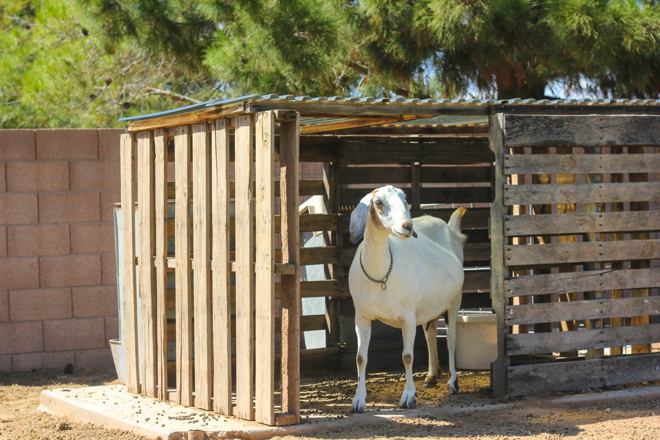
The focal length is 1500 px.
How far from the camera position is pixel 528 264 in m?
12.3

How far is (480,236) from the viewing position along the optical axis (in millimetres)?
16562

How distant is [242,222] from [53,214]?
5.72 meters

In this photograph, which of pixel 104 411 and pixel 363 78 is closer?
pixel 104 411

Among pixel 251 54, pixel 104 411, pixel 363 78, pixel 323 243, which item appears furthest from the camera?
pixel 363 78

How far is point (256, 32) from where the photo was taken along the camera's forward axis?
62.6ft

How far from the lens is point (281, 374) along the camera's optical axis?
11.7 m

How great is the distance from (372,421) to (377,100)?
2.41m

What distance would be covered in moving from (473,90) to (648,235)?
4.00 m

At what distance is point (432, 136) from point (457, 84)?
2.49m

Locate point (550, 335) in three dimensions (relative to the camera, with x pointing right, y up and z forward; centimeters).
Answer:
(184, -96, 1248)

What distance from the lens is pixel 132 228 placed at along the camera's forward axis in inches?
514

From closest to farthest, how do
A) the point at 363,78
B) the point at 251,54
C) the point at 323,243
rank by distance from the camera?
the point at 323,243 → the point at 251,54 → the point at 363,78

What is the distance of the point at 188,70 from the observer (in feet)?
72.0

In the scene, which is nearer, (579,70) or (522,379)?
(522,379)

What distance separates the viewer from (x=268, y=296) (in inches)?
409

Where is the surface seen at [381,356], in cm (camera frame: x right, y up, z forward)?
(54, -144, 1584)

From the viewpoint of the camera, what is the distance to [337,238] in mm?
15187

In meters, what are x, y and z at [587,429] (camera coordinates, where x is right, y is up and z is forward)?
(1.84, -1.50, 10.74)

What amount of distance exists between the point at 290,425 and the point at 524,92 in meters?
10.7

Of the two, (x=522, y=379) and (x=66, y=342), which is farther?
(x=66, y=342)

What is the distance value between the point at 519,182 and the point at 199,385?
15.3ft

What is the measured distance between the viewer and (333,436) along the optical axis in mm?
10367
